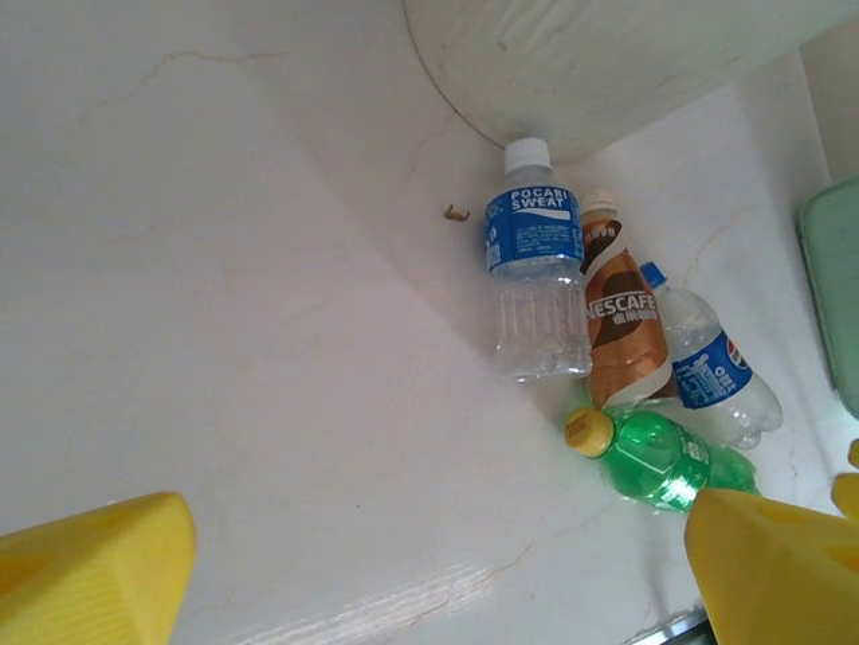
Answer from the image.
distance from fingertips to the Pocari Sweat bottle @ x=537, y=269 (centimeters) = 24.8
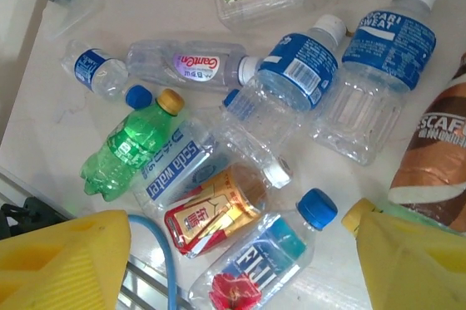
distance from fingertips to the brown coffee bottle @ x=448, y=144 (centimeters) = 19.4
